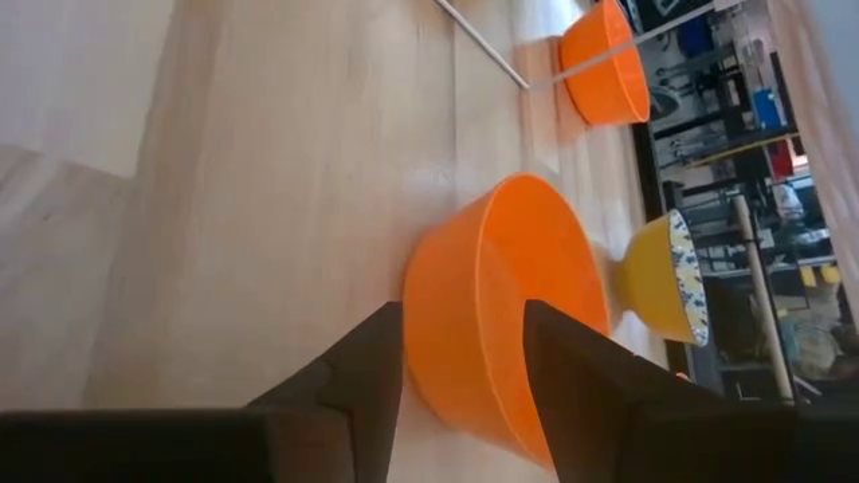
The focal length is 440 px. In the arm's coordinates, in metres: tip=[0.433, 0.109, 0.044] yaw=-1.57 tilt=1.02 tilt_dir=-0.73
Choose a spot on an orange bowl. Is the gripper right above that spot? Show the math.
Orange bowl: at (508, 255)
Going straight down, the gripper lands at: (331, 336)
Gap right in the picture ≈ 0.104 m
Gap up in the picture ≈ 0.051 m
Picture right, in the arm's axes = (cos(yaw), sin(yaw)) = (cos(-1.57), sin(-1.57)) = (0.001, -1.000)
Picture up, in the arm's axes = (-sin(yaw), cos(yaw)) = (1.000, 0.001)
Move = gap right × picture right + gap up × picture up = 0.104 × (0.001, -1.000) + 0.051 × (1.000, 0.001) = (0.051, -0.104) m
Target = tip + move = (0.433, 0.109) + (0.051, -0.104) = (0.484, 0.005) m
Distance to move = √(0.051² + (-0.104)²) = 0.116 m
Lined up (within 0.02 m)? 0.116 ≥ 0.02, so no
